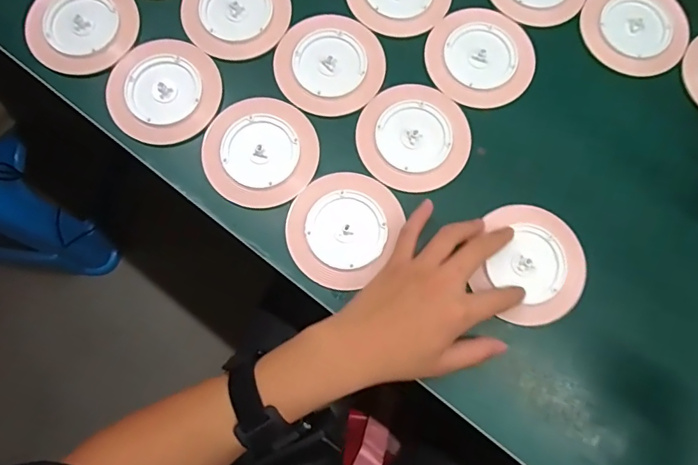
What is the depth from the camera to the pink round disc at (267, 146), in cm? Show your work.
Edge pixels: (201, 152), (320, 152)
Real span across the view ~ 10.5 cm
Apparent span = 320 - 201 = 119 px
Focal length ~ 480 px
Distance from the camera = focal length * real span / apparent span = 480 * 10.5 / 119 = 42.4 cm
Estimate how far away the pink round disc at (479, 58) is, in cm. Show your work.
Edge pixels: (424, 58), (535, 58)
Real span across the view ~ 10.4 cm
Apparent span = 535 - 424 = 111 px
Distance from the camera = focal length * real span / apparent span = 480 * 10.4 / 111 = 45.0 cm
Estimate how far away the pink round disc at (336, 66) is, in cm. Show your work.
Edge pixels: (273, 65), (386, 65)
Real span across the view ~ 10.4 cm
Apparent span = 386 - 273 = 113 px
Distance from the camera = focal length * real span / apparent span = 480 * 10.4 / 113 = 44.2 cm
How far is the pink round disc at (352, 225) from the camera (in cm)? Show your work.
Edge pixels: (285, 221), (405, 221)
Real span across the view ~ 10.3 cm
Apparent span = 405 - 285 = 120 px
Distance from the camera = focal length * real span / apparent span = 480 * 10.3 / 120 = 41.2 cm
